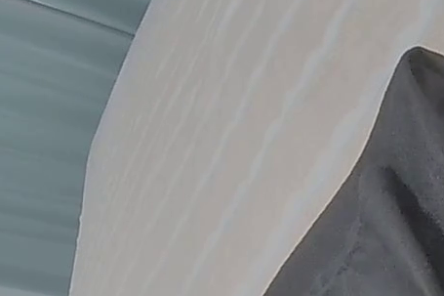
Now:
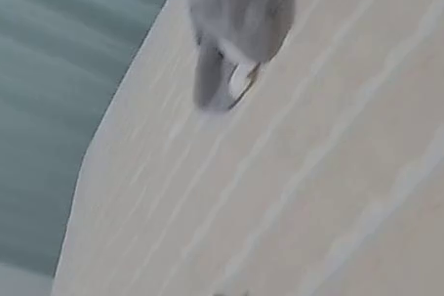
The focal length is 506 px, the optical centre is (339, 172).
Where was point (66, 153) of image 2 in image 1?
[71, 155]
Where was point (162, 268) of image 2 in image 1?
[250, 142]
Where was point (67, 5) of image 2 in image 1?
out of view
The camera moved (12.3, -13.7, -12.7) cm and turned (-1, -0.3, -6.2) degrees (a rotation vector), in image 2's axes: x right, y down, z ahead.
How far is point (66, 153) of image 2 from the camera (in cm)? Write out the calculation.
Same point in image 1: (71, 155)
Lens distortion: too large to triangulate
Estimated depth ≈ 205.0 cm
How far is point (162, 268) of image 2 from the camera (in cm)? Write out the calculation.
Same point in image 1: (250, 142)
Lens distortion: too large to triangulate
Estimated depth ≈ 51.2 cm
